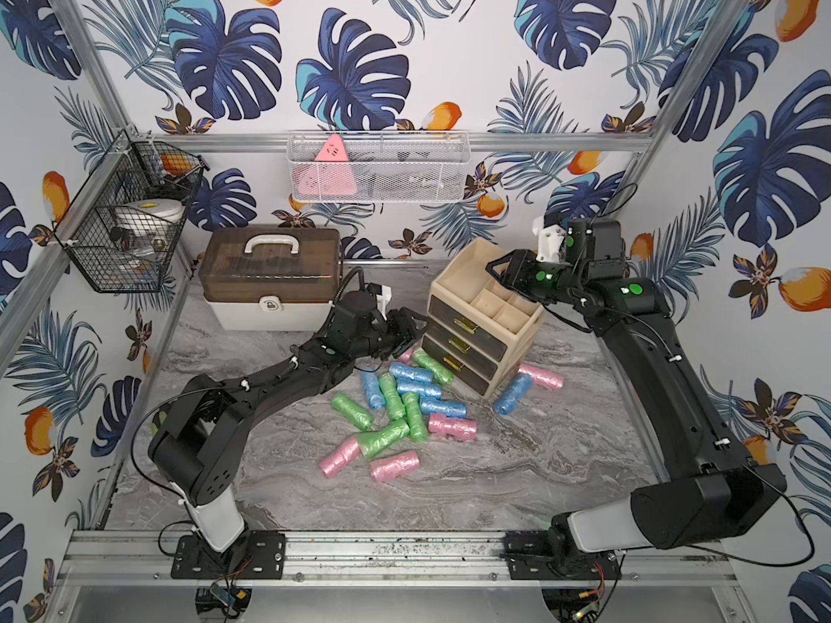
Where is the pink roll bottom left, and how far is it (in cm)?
(350, 447), 87.5 cm
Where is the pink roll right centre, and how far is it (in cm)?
(461, 430), 88.7 cm
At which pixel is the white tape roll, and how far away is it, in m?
(159, 212), 0.826 m
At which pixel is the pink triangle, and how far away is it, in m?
(332, 177), 0.910 m
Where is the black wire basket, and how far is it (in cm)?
(126, 226), 82.0 cm
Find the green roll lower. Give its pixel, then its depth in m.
(372, 443), 0.860 m
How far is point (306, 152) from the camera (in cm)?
94.8
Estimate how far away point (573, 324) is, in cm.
61.0
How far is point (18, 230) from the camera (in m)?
0.663
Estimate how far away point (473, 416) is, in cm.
93.8
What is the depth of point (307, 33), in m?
0.797
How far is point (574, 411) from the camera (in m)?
0.946
